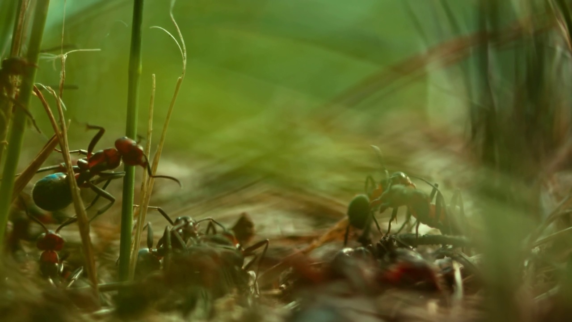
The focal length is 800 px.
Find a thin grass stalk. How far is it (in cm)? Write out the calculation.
Position in the image: (77, 199)
Edge pixels: (49, 87), (97, 297)
Size in pixels = sqrt((97 - 49)^2 + (297 - 87)^2) = 215 px
Real size ≈ 1.3 cm
Depth = focal length * real size / size in pixels = 800 * 1.3 / 215 = 4.8 cm
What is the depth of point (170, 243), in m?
0.051
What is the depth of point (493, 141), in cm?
4.2
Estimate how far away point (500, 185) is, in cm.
4.0
